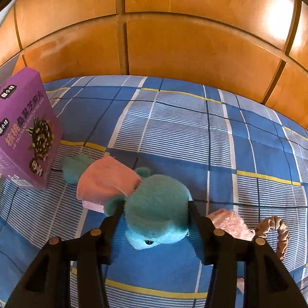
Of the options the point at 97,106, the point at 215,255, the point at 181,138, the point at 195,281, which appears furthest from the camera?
the point at 97,106

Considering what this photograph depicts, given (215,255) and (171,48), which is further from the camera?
(171,48)

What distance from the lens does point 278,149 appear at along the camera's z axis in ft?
0.687

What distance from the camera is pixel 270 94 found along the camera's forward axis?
28.3 centimetres

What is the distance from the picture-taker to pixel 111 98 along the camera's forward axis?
25.7cm

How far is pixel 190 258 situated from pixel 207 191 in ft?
0.272

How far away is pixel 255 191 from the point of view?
16.5 cm

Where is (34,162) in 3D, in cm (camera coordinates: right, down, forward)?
(-14.8, 0.7, 13.6)

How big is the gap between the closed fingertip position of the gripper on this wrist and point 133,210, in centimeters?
3.3

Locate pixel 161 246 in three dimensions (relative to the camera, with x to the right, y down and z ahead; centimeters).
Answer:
(0.7, 9.4, 12.7)

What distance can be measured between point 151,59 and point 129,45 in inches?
2.51

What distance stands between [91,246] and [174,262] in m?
0.100

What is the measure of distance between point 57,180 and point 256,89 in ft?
1.539

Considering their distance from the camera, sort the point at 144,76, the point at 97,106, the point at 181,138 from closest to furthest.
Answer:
1. the point at 181,138
2. the point at 97,106
3. the point at 144,76

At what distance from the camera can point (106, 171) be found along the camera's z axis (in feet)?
0.423

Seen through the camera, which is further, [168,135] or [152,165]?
[168,135]

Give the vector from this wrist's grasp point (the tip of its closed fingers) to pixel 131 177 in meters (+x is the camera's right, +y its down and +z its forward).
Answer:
(-0.024, -0.025, 0.003)

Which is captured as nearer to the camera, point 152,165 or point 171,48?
point 152,165

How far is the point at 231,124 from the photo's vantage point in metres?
0.234

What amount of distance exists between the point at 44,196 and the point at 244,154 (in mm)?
294

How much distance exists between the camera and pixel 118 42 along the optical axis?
265 mm

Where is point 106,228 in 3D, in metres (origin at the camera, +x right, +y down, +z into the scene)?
(-0.029, 0.044, 0.076)

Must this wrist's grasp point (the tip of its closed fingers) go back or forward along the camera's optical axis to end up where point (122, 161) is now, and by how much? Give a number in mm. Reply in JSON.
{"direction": "forward", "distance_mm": 57}

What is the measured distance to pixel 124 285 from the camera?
98 mm

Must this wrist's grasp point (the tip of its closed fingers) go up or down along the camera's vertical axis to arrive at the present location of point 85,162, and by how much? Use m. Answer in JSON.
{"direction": "up", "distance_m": 0.038}

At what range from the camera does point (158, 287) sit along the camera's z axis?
0.324 ft

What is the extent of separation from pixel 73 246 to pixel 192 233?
78 mm
